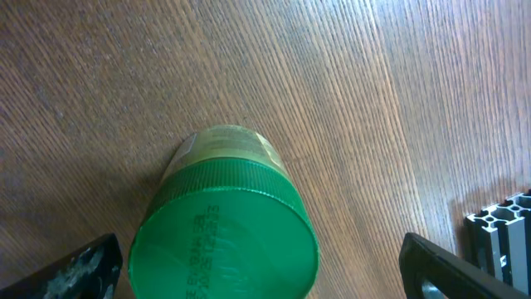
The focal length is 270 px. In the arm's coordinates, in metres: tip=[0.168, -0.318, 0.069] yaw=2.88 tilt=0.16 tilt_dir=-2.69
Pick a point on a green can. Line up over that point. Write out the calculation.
Green can: at (226, 245)
Where the gripper would land: (262, 247)
Gap right in the picture ≈ -0.012 m
Gap up in the picture ≈ 0.004 m
Picture right, in the arm's axes = (cos(yaw), sin(yaw)) = (cos(2.88), sin(2.88)) = (-0.966, 0.259)
Picture up, in the arm's axes = (-sin(yaw), cos(yaw)) = (-0.259, -0.966)
Move = gap right · picture right + gap up · picture up = -0.012 · (-0.966, 0.259) + 0.004 · (-0.259, -0.966) = (0.011, -0.007) m
New position = tip + move = (0.168, -0.318) + (0.011, -0.007) = (0.179, -0.325) m
Length of the move = √(0.011² + (-0.007)²) = 0.013 m
Lined up before the move (within 0.02 m)? 0.013 < 0.02, so yes
